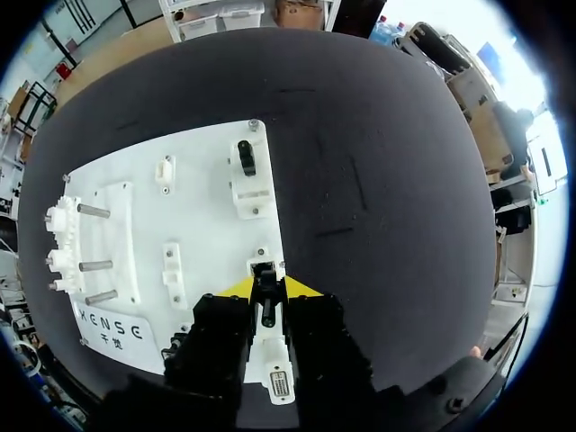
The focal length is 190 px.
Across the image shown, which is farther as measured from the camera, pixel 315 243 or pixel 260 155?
pixel 315 243

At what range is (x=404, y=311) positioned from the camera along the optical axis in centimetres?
15.4

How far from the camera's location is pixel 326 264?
15.7 centimetres

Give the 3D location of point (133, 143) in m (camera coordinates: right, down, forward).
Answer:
(-0.163, -0.076, 0.161)

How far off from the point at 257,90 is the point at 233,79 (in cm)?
3.7

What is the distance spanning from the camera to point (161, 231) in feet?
0.471

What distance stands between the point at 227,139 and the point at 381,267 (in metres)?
0.189

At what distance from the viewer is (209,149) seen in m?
0.158

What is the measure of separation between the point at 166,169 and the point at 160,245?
6.6 cm

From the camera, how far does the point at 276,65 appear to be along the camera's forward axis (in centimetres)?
19.0

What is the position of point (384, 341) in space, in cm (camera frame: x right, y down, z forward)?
(11.8, 14.4, 14.7)

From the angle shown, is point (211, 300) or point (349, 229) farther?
point (349, 229)

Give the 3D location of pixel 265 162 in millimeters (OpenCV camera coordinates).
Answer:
(-9, -35, 138)

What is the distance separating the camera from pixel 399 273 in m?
0.160

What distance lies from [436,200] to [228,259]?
24.5 cm

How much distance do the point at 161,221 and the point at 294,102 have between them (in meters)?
0.178

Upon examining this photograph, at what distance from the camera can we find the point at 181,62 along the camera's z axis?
18.4 cm

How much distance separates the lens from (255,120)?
16.1 centimetres

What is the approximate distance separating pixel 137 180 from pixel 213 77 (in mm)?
148

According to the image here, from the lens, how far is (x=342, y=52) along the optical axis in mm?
207

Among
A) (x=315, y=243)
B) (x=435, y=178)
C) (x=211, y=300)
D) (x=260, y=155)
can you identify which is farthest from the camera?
(x=435, y=178)

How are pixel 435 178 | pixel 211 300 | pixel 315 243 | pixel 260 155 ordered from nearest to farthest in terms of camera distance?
pixel 211 300 < pixel 260 155 < pixel 315 243 < pixel 435 178
